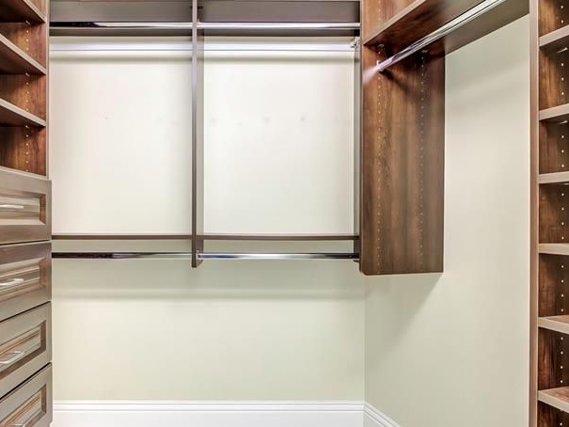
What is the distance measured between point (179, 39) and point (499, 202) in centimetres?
174

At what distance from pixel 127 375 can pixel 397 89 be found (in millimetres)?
1939

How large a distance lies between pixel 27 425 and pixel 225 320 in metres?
1.15

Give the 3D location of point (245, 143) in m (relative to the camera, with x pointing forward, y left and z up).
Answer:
(2.47, 0.21, 0.36)

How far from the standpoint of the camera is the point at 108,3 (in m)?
2.14

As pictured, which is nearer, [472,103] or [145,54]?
[472,103]

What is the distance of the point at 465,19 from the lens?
1572 mm

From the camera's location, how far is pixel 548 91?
1138mm

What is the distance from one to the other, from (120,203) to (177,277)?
497 millimetres

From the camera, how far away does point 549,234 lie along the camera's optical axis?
3.69 feet

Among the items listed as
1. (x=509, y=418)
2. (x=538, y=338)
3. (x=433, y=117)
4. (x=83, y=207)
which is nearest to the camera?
(x=538, y=338)

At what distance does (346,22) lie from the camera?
236cm

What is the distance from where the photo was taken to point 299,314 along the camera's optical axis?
2.49 metres

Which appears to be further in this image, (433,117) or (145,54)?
(145,54)

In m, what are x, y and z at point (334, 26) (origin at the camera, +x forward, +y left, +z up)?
(2.23, -0.22, 0.86)

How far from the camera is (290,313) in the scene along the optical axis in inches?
97.7

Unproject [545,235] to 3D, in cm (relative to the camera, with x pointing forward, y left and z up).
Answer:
(112, -60, -6)

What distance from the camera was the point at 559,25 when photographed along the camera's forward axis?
115cm

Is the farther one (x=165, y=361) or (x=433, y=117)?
(x=165, y=361)

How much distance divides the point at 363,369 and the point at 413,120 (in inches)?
52.6

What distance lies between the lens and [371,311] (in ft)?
8.08

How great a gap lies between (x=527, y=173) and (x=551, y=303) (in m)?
0.61

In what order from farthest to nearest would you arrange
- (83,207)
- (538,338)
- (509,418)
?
1. (83,207)
2. (509,418)
3. (538,338)
